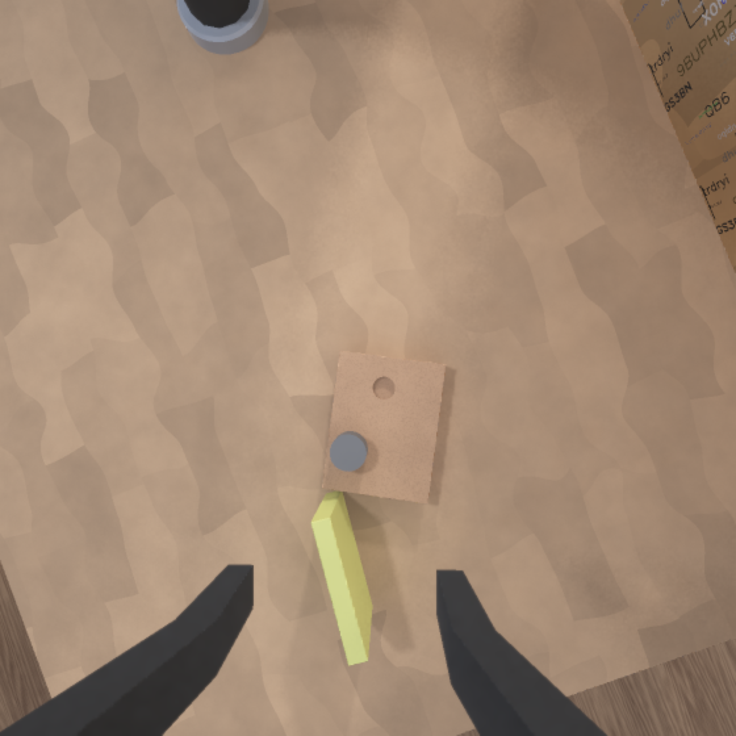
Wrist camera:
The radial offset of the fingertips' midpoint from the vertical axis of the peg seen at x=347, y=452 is 1.4 inches.
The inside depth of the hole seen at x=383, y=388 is 0.2 inches.
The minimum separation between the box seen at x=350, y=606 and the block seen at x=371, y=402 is 0.2 inches.
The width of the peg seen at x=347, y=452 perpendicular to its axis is 1.3 inches.
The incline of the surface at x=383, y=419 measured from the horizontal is 0°.
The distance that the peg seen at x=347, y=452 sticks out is 0.8 inches.
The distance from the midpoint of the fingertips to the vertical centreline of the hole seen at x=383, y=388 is 1.5 inches.
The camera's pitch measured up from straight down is 3°.
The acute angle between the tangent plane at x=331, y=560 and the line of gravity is 89°.
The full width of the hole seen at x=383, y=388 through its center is 0.9 inches.
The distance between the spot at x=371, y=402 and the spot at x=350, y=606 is 6.8 inches.
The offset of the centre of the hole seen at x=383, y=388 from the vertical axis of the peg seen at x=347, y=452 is 2.6 inches.
